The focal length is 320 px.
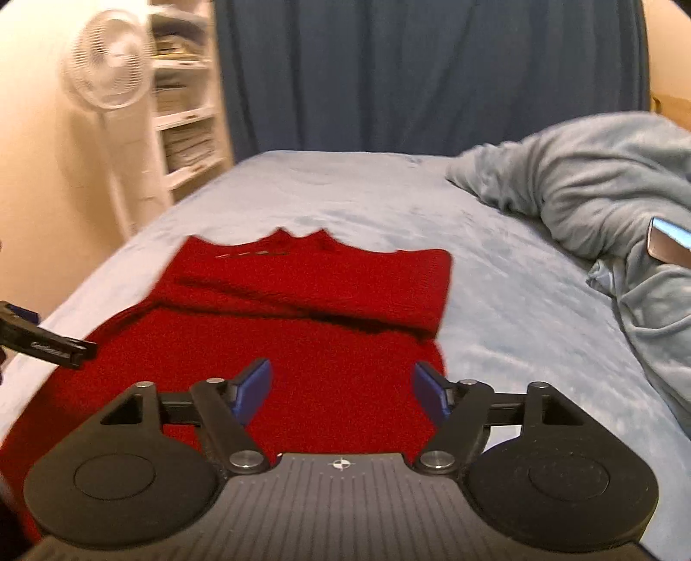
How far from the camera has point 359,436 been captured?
11.16 inches

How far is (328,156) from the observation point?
48.72 inches

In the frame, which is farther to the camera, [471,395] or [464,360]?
[464,360]

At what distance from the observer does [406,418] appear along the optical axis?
0.299 metres

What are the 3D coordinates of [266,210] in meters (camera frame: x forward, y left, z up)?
(0.783, 0.189, 0.207)

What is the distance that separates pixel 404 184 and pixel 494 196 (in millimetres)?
289

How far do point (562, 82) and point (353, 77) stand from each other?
93.2cm

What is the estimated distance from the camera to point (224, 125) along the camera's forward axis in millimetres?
1314

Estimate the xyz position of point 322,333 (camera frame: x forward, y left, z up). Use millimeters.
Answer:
(399, 23, -50)

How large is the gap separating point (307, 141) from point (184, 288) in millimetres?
1100

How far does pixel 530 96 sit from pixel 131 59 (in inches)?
58.60

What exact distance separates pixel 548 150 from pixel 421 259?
1.355 feet

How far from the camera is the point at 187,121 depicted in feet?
3.482

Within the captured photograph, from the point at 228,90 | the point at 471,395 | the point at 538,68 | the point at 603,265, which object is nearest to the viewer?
the point at 471,395

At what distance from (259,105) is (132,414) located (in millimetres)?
1479

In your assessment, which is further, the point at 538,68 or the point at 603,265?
the point at 538,68

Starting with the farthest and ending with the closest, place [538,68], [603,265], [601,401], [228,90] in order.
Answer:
[228,90] > [538,68] > [603,265] > [601,401]

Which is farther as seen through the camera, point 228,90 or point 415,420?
point 228,90

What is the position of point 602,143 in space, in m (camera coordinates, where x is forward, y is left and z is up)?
(0.432, -0.512, 0.295)

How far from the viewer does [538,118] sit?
3.484 feet

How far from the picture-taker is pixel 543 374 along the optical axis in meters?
0.332

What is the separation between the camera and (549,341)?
0.376 meters

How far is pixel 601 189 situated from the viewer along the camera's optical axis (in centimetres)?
44.3
